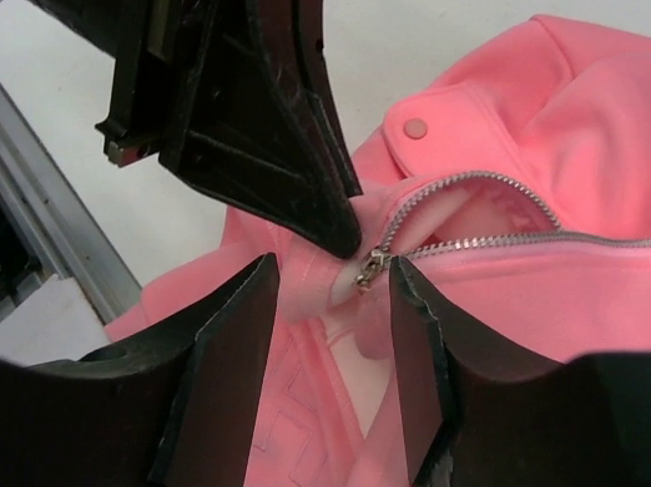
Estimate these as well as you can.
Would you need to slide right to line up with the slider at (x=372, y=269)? Yes
